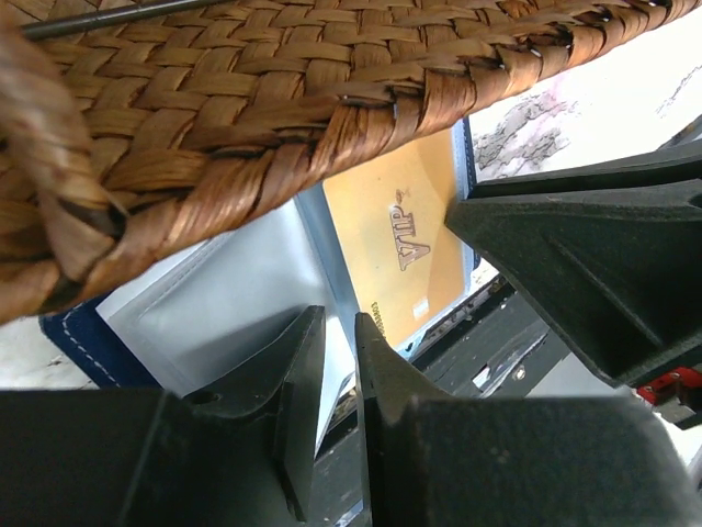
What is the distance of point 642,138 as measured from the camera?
1.007ft

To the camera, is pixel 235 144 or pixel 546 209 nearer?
pixel 235 144

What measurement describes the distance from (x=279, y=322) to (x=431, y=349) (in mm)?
135

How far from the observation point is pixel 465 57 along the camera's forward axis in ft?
0.230

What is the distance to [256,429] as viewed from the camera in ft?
0.175

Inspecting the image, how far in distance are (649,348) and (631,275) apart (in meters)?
0.023

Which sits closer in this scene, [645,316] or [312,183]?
[312,183]

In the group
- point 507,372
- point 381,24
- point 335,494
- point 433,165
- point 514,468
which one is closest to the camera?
point 514,468

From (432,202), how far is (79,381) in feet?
0.412

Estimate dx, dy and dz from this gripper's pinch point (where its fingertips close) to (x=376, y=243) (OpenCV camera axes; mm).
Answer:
(14, -28, 0)

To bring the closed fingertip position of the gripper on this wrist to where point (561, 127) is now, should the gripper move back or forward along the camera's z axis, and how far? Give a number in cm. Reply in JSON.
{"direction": "forward", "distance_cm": 7.9}

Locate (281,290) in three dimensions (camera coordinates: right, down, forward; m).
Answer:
(-0.023, 0.007, 0.135)

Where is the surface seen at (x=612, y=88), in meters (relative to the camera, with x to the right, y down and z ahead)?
(0.151, -0.106, 0.249)

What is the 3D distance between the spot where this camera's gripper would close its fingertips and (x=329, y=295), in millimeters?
10

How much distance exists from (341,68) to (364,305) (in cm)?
10.2

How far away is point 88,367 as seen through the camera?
0.096 m

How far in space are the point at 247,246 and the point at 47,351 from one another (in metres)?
0.057

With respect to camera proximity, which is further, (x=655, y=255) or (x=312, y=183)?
(x=655, y=255)

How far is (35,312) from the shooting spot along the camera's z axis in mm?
37

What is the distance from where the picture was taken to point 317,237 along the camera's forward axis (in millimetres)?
137

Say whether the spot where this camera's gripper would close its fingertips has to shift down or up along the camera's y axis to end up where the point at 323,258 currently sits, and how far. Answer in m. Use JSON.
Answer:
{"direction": "up", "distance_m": 0.022}

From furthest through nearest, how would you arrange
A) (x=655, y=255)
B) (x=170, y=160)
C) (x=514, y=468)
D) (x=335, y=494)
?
(x=335, y=494)
(x=655, y=255)
(x=170, y=160)
(x=514, y=468)

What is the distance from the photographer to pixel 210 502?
0.047 metres

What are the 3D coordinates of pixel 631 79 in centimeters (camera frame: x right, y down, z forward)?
(17.0, -11.6, 26.0)

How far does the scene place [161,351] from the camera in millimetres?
108

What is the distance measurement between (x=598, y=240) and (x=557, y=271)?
0.057ft

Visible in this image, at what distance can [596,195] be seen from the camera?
128 millimetres
